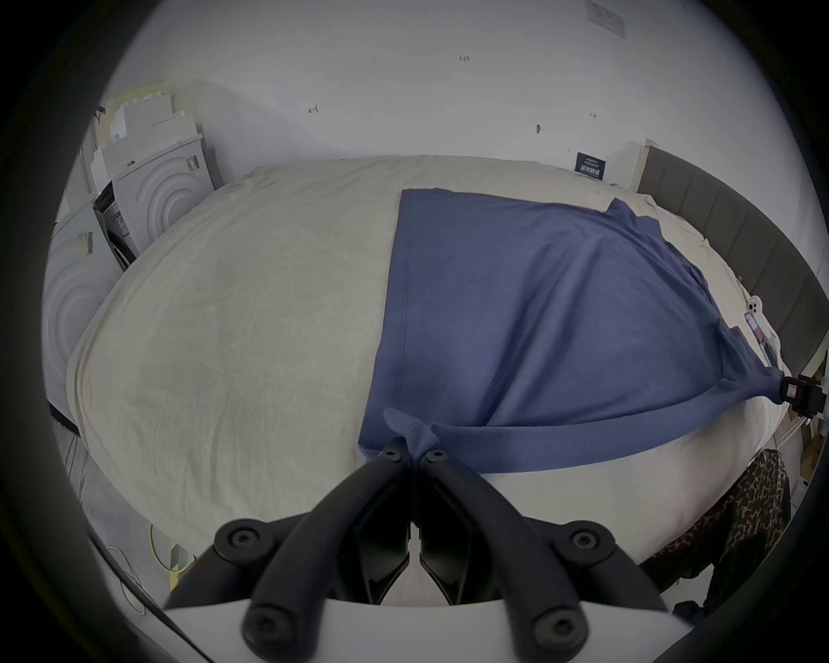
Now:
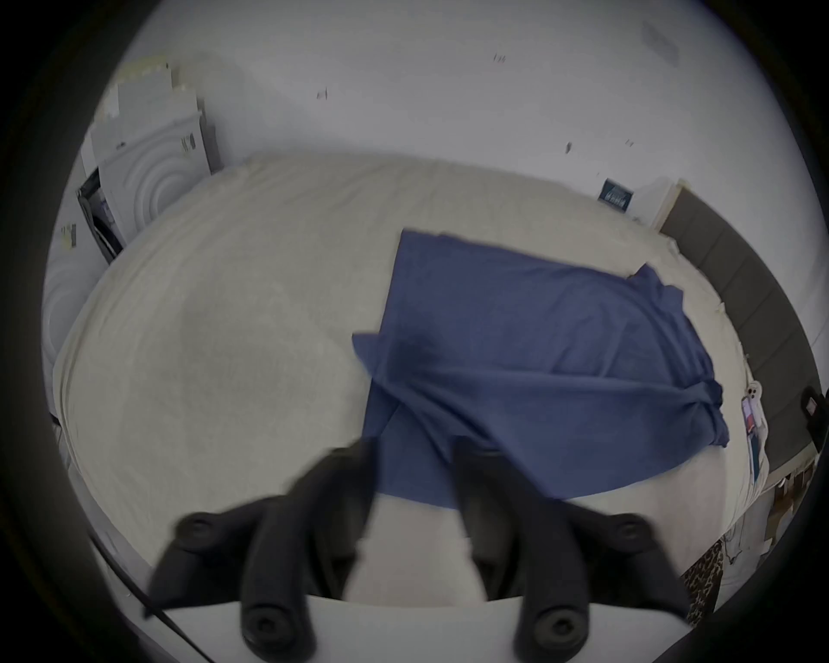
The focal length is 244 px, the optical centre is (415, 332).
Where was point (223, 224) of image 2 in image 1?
[244, 210]
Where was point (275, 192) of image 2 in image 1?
[286, 187]
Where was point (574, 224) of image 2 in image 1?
[548, 184]
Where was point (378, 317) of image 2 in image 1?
[391, 233]
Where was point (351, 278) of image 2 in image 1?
[365, 217]
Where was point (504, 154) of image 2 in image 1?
[481, 144]
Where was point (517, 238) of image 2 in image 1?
[497, 191]
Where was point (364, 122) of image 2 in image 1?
[353, 131]
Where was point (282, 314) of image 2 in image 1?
[311, 241]
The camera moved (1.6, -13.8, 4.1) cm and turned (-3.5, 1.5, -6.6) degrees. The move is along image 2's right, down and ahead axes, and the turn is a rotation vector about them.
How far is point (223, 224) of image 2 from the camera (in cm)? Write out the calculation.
In image 1: (244, 210)
Lens distortion: too large to triangulate
Depth ≈ 36.8 cm
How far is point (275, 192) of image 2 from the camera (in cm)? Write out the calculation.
In image 1: (286, 187)
Lens distortion: too large to triangulate
Depth ≈ 46.2 cm
